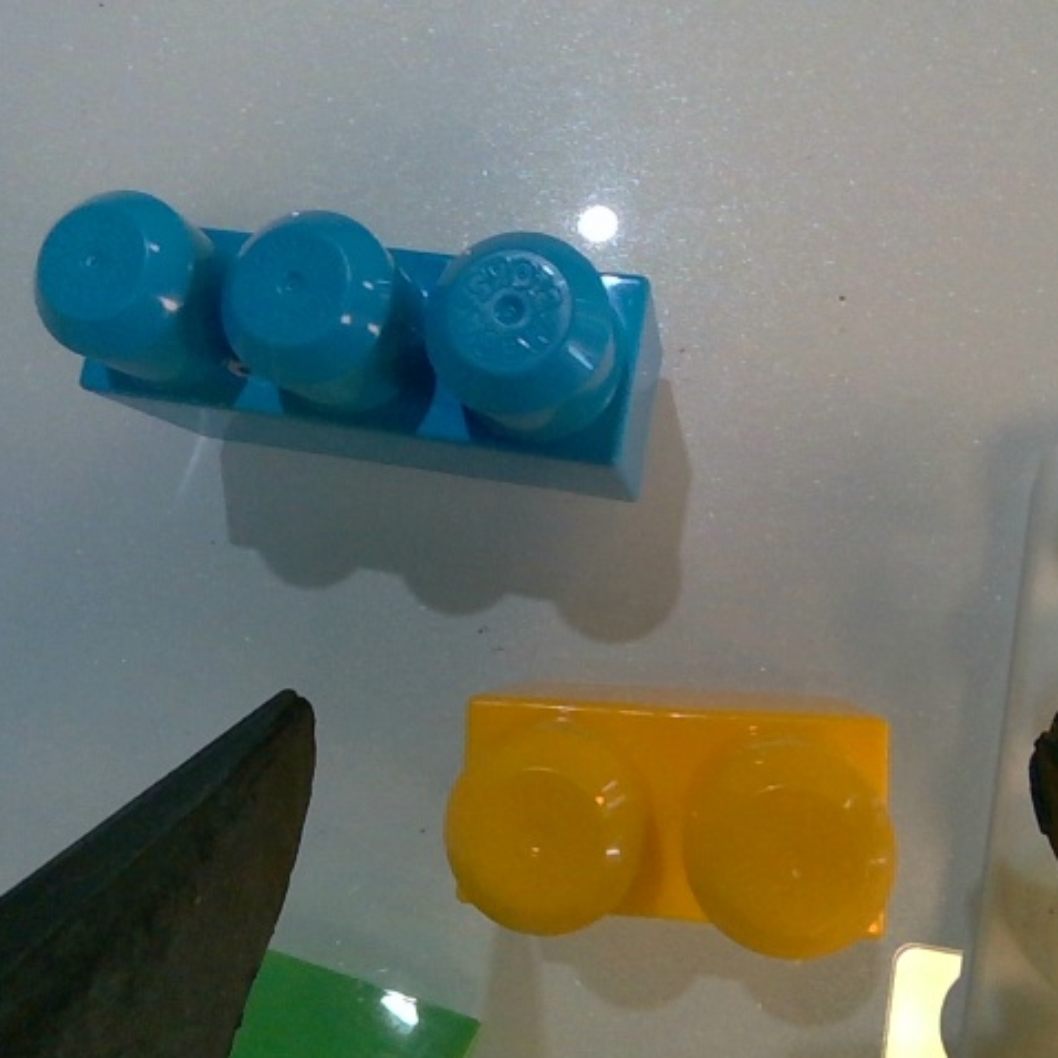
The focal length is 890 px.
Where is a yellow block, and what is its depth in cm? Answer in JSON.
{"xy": [729, 808], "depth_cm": 11.4}
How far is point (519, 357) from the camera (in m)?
0.121
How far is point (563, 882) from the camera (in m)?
0.113
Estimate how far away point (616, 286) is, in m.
0.137
